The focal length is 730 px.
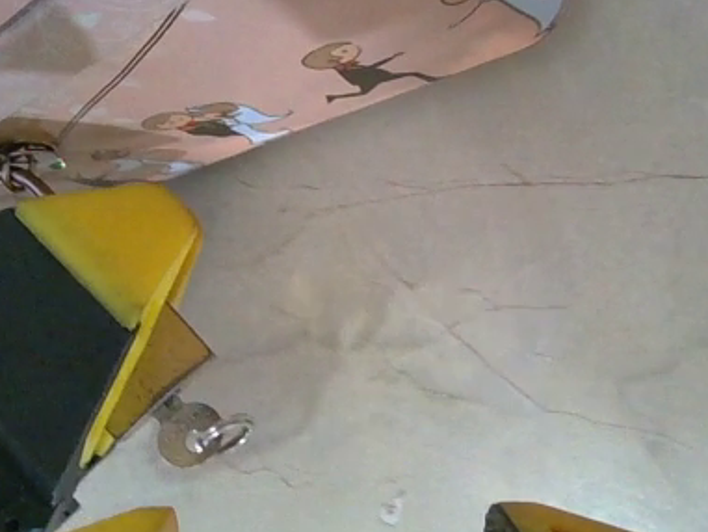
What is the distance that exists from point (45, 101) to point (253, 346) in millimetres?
104

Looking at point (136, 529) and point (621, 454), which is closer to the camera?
point (136, 529)

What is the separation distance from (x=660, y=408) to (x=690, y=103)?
0.199ft

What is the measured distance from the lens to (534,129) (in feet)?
0.539

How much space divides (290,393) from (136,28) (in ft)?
0.405

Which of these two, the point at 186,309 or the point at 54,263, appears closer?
the point at 54,263

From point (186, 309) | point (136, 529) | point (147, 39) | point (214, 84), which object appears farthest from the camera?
point (186, 309)

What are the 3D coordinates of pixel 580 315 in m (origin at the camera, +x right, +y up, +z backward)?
(0.049, -0.011, -0.159)

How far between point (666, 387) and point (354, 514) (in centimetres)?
9.4

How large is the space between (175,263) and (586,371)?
9.2cm

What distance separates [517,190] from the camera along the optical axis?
0.550 ft

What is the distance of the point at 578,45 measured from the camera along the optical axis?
6.18 inches

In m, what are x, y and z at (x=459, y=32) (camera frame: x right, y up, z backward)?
(0.020, 0.045, -0.142)

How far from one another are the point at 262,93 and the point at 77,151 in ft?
0.169

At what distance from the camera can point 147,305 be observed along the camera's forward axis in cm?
14.6

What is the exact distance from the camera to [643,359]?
0.152m

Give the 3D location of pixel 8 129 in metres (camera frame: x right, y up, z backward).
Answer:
(-0.075, 0.030, -0.155)

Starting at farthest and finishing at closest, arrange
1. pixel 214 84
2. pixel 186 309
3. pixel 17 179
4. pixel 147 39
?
1. pixel 186 309
2. pixel 17 179
3. pixel 214 84
4. pixel 147 39

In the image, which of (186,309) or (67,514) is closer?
(67,514)

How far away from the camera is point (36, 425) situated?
13.7 cm

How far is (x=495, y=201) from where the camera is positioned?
0.171 m

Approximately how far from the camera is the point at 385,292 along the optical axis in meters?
0.193

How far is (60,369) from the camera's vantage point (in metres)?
0.139
